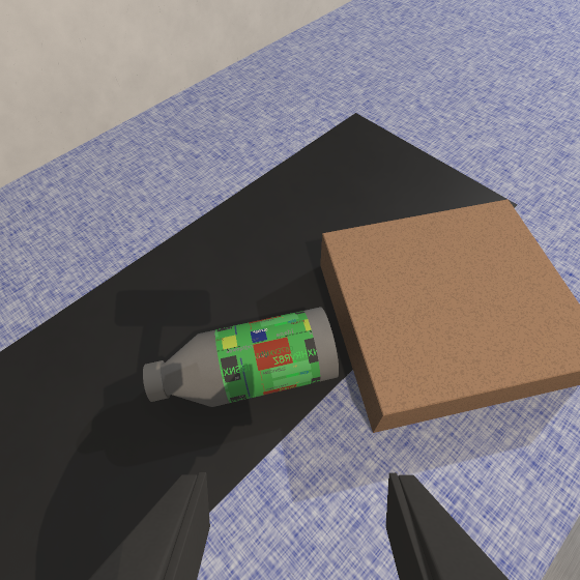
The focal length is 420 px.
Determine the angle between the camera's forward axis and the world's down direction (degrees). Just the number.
32
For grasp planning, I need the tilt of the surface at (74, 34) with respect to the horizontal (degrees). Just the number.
90
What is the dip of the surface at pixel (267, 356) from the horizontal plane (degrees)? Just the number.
25
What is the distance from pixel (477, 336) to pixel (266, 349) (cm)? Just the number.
16.3
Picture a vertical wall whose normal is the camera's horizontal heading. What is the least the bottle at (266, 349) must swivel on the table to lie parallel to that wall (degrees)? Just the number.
13
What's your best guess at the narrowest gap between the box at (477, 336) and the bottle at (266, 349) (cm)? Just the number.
1.9
